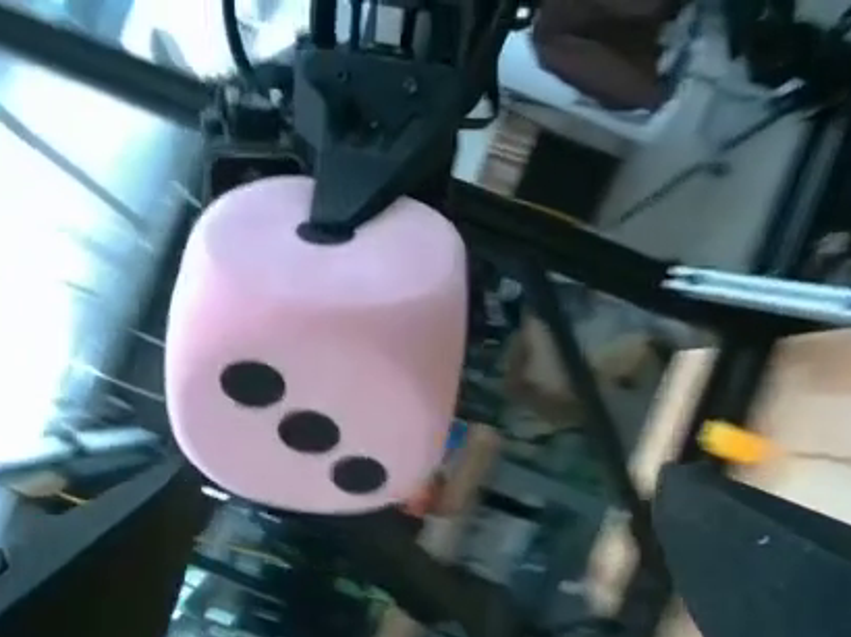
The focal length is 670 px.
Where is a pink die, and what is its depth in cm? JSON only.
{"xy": [312, 341], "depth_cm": 17.0}
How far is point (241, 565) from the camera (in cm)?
435.0
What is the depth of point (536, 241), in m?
0.58
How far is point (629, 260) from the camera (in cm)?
57.8
